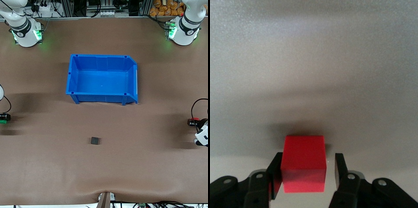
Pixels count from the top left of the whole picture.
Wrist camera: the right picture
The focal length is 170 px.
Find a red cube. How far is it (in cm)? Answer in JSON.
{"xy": [304, 162], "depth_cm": 12.8}
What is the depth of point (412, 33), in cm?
10.7
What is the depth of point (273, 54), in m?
0.111
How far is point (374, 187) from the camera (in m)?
0.106
